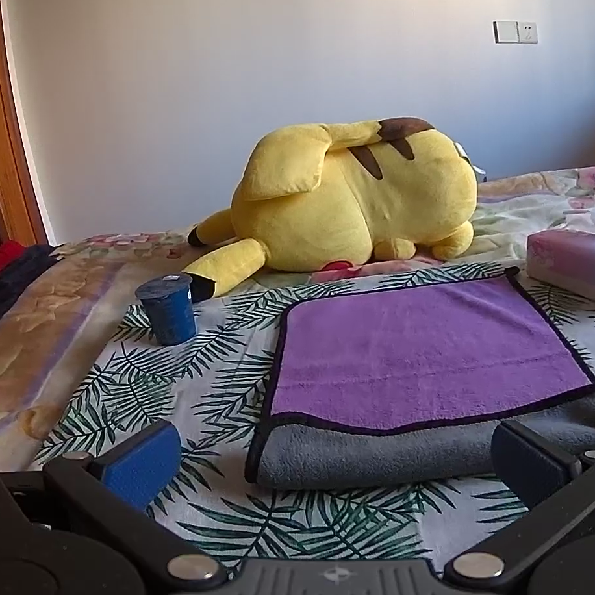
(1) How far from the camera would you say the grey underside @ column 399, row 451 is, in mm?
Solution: I'd estimate 324 mm.
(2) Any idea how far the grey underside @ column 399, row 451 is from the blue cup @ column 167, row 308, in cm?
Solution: My estimate is 32.1 cm.
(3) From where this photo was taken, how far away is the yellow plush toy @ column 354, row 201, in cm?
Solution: The yellow plush toy @ column 354, row 201 sits about 71.5 cm away.
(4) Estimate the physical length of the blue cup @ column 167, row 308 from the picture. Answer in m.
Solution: Around 0.082 m long.
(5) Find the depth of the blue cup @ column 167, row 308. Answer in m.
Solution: It's about 0.520 m away.
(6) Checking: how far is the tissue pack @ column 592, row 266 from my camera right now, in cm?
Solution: About 50.4 cm.
